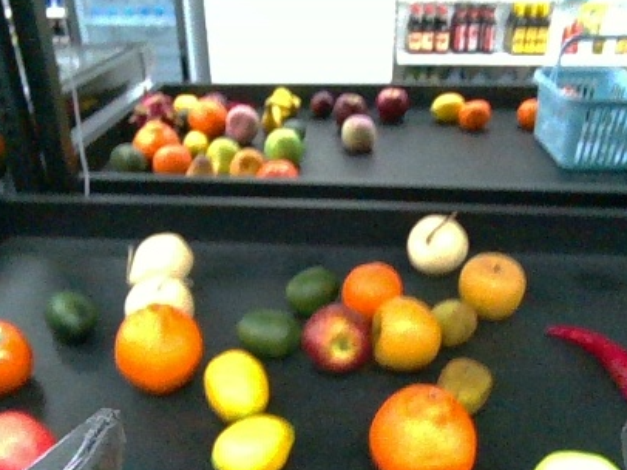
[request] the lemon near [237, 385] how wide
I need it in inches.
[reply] Around 2.7 inches.
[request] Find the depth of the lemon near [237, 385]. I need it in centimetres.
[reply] Around 65.7 centimetres.
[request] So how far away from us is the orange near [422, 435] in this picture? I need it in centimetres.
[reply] Around 56.1 centimetres.
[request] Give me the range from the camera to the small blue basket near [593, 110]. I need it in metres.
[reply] Around 1.360 metres.
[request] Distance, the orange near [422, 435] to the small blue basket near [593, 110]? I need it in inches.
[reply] Around 43.1 inches.
